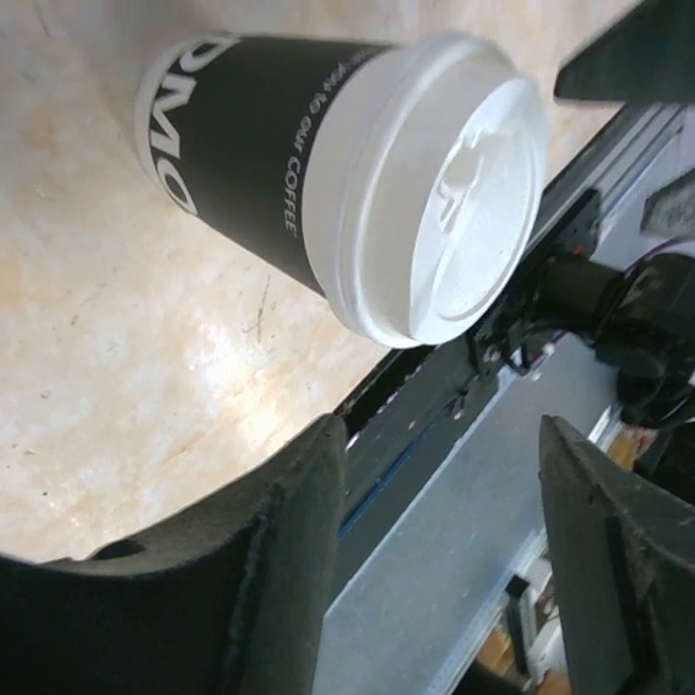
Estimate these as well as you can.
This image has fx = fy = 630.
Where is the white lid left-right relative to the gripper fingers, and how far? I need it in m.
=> 0.001 m to the right
